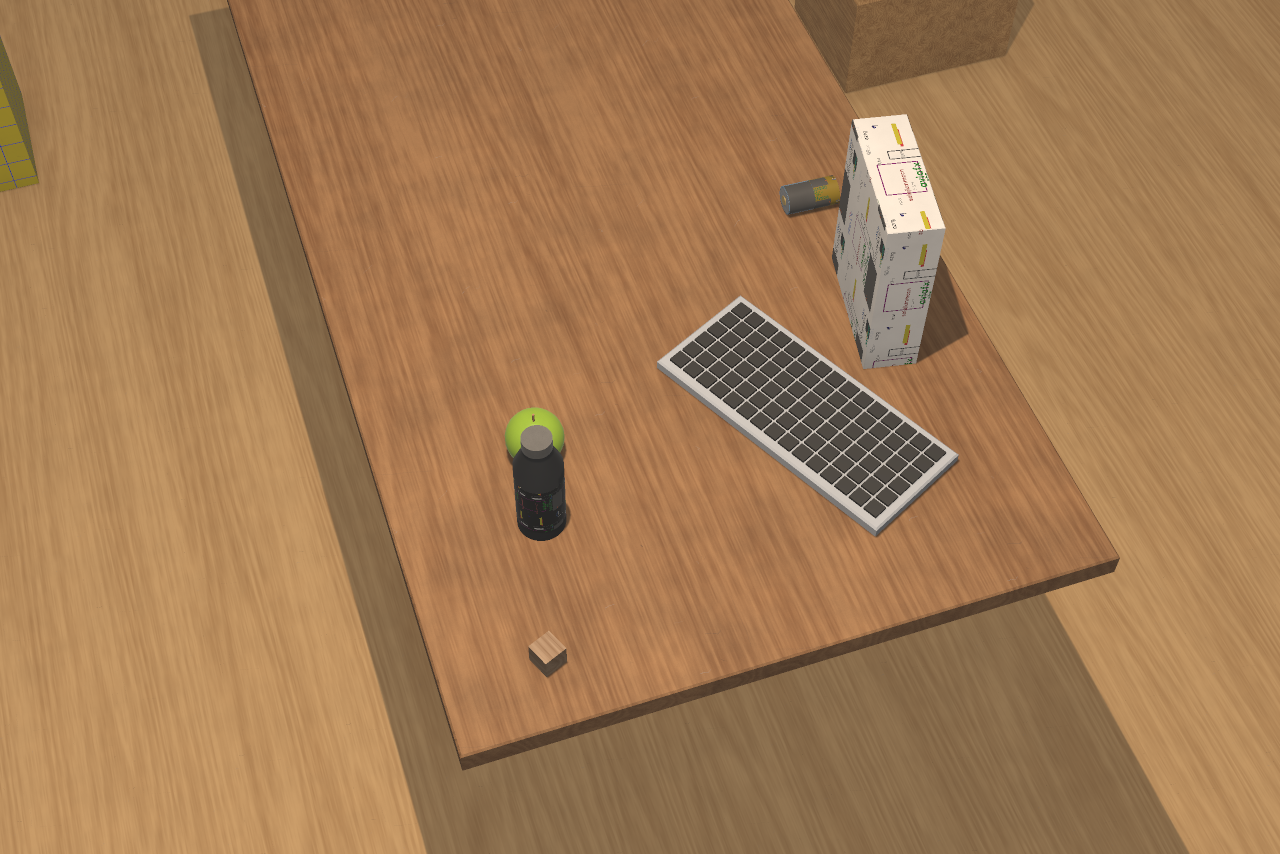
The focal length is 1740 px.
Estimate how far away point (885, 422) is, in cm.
178.4
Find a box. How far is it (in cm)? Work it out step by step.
Location: (886, 240)
Opposite edges: (870, 367), (907, 115)
Size in pixels = √((907 − 870)² + (367 − 115)²) = 255 px
True size ≈ 26.4 cm
Distance from the camera = focal length × true size ÷ size in pixels = 1740 × 26.4 ÷ 255 = 180.1 cm
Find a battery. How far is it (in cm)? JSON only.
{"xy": [809, 194], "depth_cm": 195.7}
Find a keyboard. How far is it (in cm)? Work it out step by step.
Location: (808, 414)
Opposite edges: (700, 328), (918, 496)
Size in pixels = √((918 − 700)² + (496 − 328)²) = 275 px
True size ≈ 29.8 cm
Distance from the camera = focal length × true size ÷ size in pixels = 1740 × 29.8 ÷ 275 = 188.6 cm
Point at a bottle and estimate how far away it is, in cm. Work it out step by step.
Location: (539, 485)
Opposite edges: (514, 484), (564, 481)
Size in pixels = √((564 − 514)² + (484 − 481)²) = 50 px
True size ≈ 4.7 cm
Distance from the camera = focal length × true size ÷ size in pixels = 1740 × 4.7 ÷ 50 = 163.6 cm
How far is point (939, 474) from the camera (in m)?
1.757
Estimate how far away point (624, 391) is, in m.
1.826
